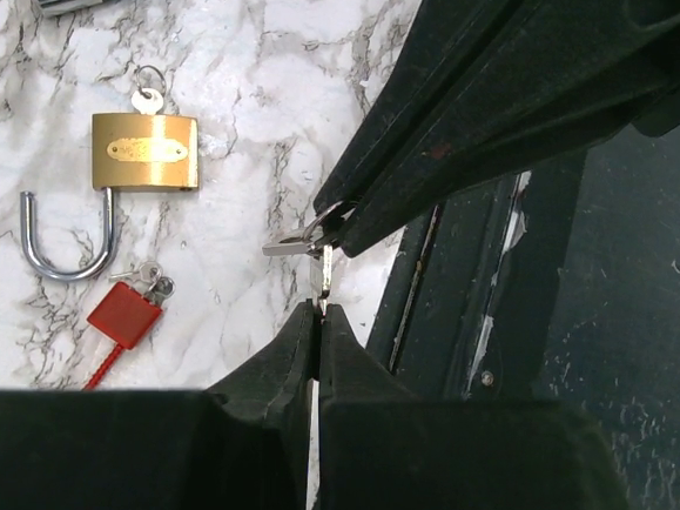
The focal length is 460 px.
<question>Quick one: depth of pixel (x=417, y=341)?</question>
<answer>Approximately 35.9cm.</answer>
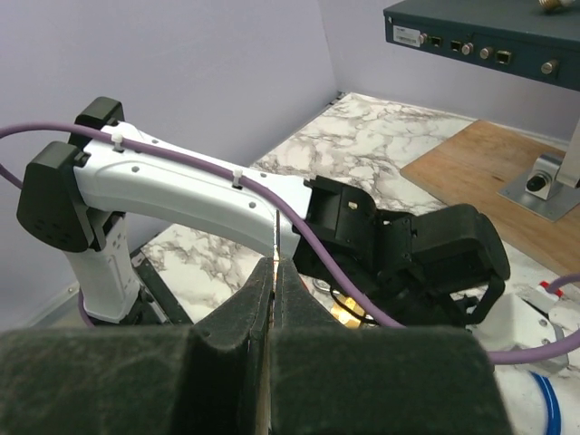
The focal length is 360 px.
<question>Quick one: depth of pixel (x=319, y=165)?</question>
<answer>Approximately 82.7cm.</answer>
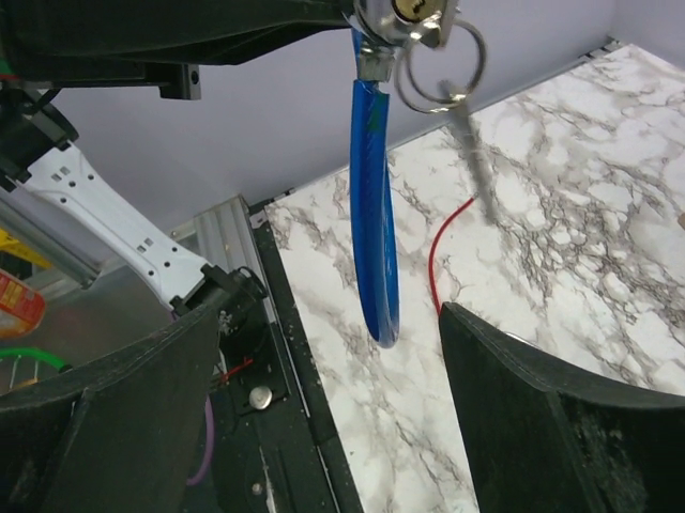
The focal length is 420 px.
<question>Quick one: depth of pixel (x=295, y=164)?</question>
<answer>Approximately 75.0cm.</answer>
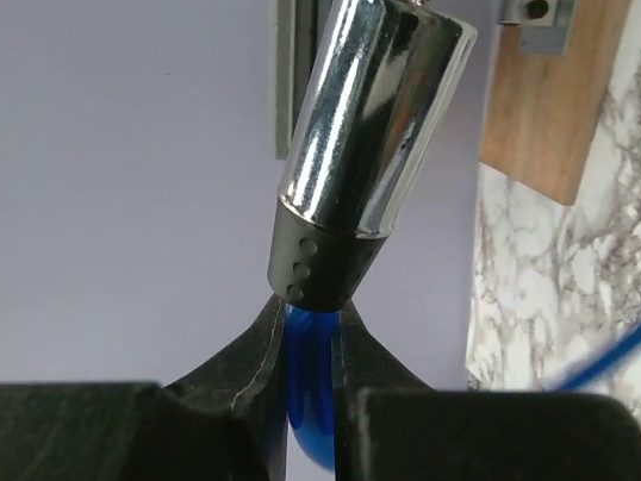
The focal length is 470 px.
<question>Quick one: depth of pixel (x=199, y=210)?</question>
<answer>Approximately 71.6cm.</answer>
